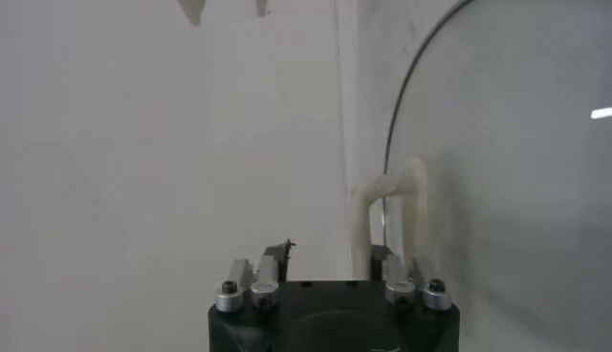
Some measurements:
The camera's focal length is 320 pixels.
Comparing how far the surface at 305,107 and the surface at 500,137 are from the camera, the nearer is the surface at 500,137.
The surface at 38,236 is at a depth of 49.8 cm.
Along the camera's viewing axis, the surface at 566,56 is 12.1 cm out.
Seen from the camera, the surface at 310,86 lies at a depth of 55.1 cm.
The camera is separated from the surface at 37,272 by 49.8 cm.
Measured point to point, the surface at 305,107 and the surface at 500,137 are 41.6 cm apart.
